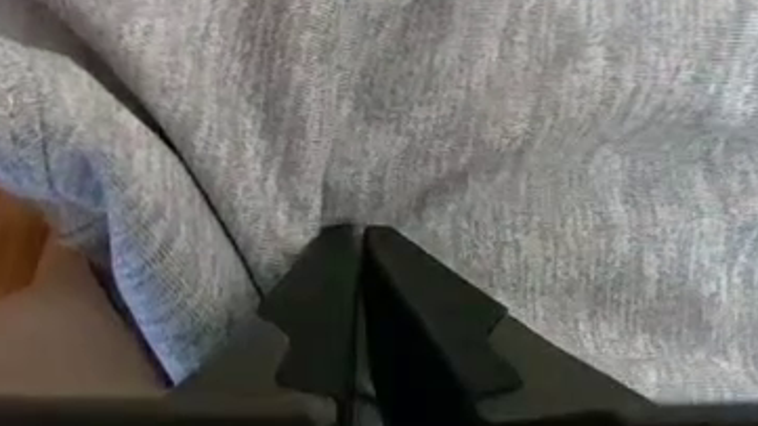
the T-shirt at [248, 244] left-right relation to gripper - left
